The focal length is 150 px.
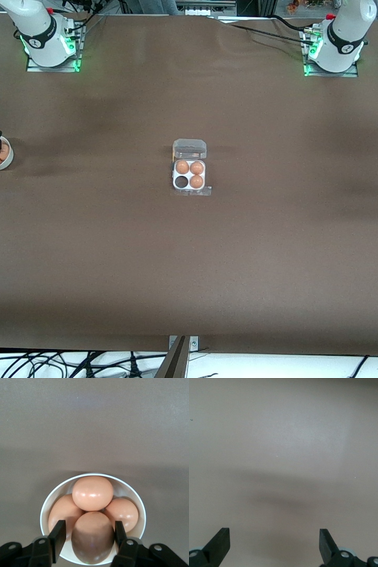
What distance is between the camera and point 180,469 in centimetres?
19.7

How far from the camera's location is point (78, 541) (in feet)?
0.455

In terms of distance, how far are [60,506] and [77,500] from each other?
0.025 m

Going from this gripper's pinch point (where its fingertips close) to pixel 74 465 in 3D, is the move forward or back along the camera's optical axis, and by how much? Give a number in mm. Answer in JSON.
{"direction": "forward", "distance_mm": 32}

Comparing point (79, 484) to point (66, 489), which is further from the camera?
point (66, 489)

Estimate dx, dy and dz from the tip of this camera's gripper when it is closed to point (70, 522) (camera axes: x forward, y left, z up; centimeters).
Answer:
(0.2, 2.2, 0.7)

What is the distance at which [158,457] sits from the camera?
7.60 inches

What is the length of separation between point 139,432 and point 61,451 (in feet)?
0.325

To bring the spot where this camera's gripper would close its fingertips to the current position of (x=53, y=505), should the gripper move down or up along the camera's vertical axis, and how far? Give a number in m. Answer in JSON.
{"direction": "up", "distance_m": 0.021}

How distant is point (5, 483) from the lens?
0.202m

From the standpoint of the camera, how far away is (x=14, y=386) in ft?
0.564

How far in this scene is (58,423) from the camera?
0.598 feet

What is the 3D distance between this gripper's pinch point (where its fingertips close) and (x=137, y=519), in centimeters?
5.5

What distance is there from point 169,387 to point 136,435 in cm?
6.4

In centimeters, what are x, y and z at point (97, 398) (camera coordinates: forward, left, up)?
(17.5, -0.4, 8.5)

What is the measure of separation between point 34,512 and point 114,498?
11.2 cm

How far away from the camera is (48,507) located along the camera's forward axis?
178 millimetres

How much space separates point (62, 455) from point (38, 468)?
0.036 metres

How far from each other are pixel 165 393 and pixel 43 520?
0.665ft

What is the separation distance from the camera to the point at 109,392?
0.173 m

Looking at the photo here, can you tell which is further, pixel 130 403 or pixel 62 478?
pixel 62 478

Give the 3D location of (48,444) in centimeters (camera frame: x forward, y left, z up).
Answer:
(18.9, 5.7, 3.4)

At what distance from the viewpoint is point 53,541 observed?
12.4 centimetres

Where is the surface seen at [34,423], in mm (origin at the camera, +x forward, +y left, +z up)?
(182, 71, 58)
